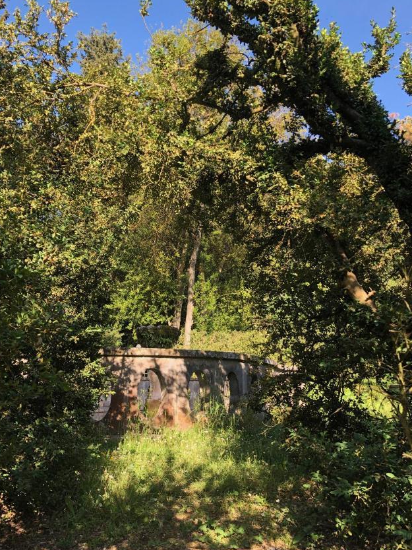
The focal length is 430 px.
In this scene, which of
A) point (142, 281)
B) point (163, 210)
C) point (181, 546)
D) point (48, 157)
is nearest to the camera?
point (181, 546)

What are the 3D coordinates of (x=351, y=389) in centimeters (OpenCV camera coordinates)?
(184, 145, 551)

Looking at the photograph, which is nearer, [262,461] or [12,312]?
[12,312]

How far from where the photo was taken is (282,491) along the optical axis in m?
6.35

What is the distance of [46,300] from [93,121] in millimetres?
3907

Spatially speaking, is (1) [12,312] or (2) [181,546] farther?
(2) [181,546]

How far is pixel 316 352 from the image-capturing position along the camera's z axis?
590cm

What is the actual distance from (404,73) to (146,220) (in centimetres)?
1575

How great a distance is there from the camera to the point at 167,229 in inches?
824

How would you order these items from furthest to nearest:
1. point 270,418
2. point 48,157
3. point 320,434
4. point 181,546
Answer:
point 48,157 → point 270,418 → point 320,434 → point 181,546

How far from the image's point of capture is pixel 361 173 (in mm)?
7399

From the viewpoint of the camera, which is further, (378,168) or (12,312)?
(378,168)

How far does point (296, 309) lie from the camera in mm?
6228

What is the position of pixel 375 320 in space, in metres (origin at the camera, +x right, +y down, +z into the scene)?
(1.86, 0.50, 4.79)

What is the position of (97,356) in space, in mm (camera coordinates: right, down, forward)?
(-1589, 1193, 6338)

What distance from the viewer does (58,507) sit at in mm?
5399

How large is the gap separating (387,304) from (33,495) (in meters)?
4.49

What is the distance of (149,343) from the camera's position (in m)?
23.3

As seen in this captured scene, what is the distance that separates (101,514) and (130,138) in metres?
5.43

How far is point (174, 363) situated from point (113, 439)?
7.79 ft

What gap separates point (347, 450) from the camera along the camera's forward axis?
14.5 ft

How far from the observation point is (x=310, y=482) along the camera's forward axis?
6573mm

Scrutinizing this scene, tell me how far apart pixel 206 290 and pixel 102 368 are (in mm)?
18101
